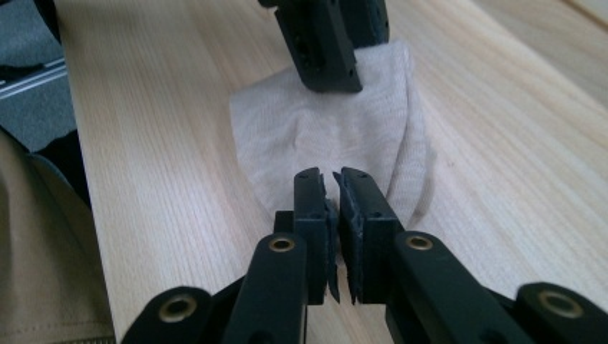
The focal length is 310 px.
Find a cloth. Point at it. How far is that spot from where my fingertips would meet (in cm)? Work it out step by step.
Where the fingertips would meet: at (328, 190), depth ≈ 11.2 cm
Cloth: at (337, 135), depth ≈ 12.0 cm
Ahead = object depth - fingertip depth = 12.0 - 11.2 = 0.8 cm
Right of the fingertips ≈ 0.4 cm
Down from the fingertips ≈ -2.1 cm
Straight-line distance = √(ahead² + right² + down²) = √(0.8² + 0.4² + (-2.1)²) = 2.3 cm
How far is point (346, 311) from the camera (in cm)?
12.0
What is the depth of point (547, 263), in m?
0.12
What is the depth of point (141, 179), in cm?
15.3
